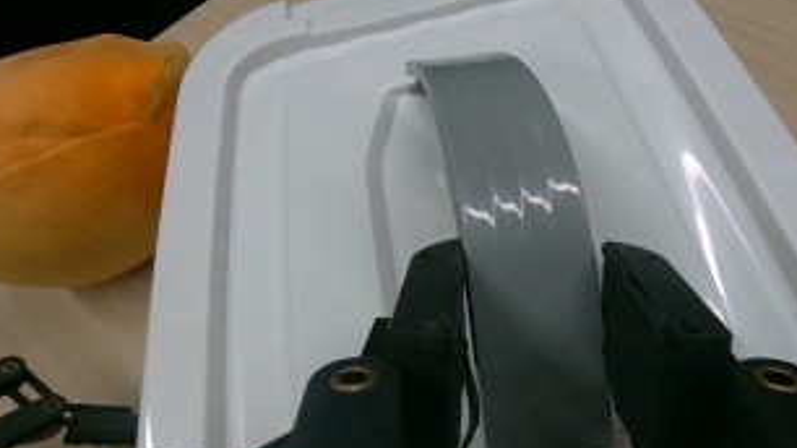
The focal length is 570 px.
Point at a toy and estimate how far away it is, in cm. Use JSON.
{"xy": [48, 157], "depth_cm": 22.8}
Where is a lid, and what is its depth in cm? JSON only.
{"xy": [259, 227], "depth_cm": 21.9}
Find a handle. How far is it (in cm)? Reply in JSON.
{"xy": [522, 261], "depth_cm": 10.6}
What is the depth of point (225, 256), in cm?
21.1
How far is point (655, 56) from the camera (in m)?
0.236
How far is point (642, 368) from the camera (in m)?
0.083
